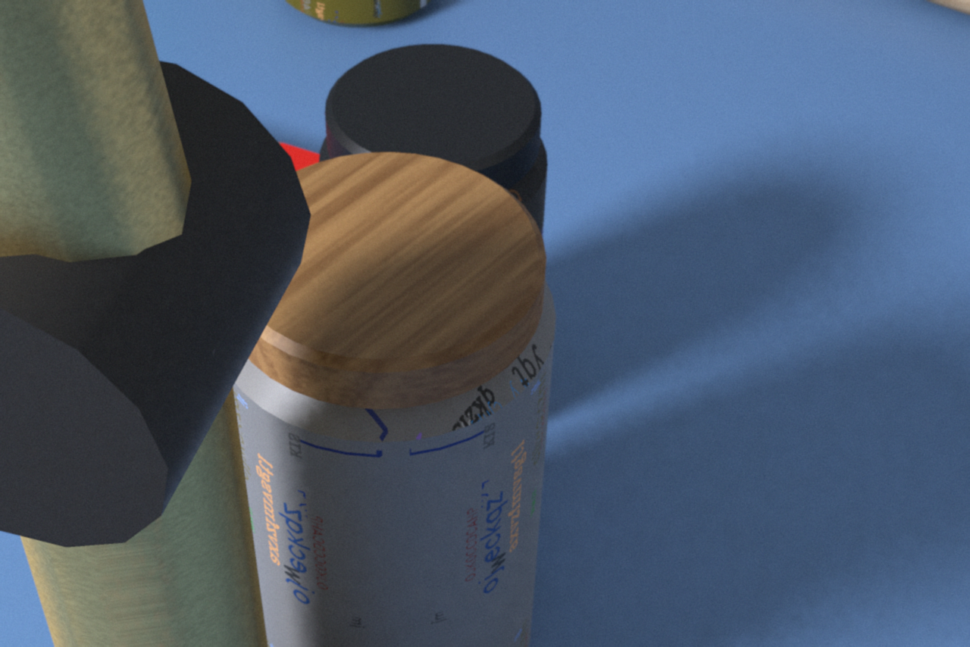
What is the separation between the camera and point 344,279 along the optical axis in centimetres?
32.6

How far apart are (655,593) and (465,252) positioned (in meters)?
0.160

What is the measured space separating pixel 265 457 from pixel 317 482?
14 mm

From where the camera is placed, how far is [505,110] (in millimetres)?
423

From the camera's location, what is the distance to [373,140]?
41.3cm

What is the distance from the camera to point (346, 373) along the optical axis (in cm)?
31.0

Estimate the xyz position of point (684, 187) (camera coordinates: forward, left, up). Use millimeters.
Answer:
(585, -77, 52)

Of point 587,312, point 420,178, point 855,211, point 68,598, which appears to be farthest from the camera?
point 855,211

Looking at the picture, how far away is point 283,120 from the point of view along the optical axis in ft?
1.997

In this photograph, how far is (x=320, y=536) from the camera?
34.7 centimetres

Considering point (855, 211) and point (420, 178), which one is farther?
point (855, 211)

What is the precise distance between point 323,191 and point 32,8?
15.6 cm

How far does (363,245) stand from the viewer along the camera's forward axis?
334mm

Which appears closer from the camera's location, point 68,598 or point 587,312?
point 68,598

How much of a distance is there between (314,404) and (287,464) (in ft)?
0.064

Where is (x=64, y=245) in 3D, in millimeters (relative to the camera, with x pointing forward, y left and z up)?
(214, 59, 11)

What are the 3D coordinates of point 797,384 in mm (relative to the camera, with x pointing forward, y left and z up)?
(512, -105, -21)

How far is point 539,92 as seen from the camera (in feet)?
2.055

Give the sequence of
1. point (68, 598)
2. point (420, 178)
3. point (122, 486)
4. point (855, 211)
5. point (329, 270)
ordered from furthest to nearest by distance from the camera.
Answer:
point (855, 211) > point (420, 178) > point (329, 270) > point (68, 598) > point (122, 486)

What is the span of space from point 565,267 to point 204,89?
31.3 cm

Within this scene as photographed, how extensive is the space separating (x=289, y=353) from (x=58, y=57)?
12.3 cm

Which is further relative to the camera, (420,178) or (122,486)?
(420,178)

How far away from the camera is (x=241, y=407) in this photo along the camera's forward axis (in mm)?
335
